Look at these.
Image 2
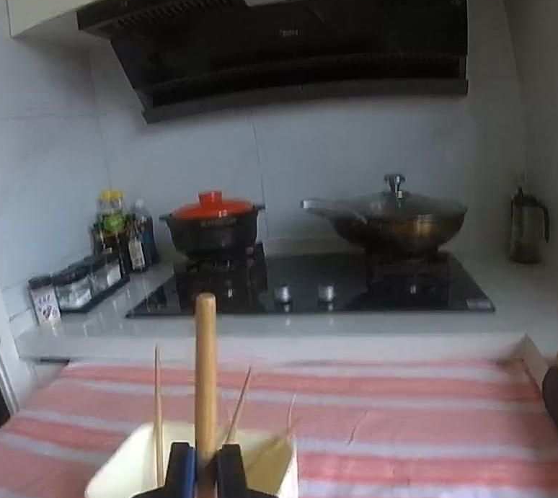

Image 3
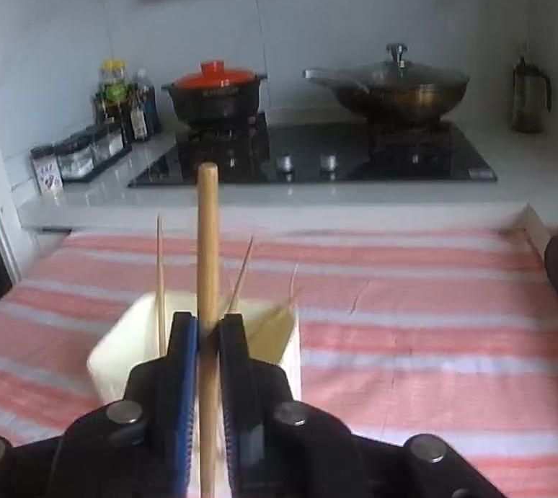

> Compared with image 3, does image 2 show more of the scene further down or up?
up
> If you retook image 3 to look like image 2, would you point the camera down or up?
up
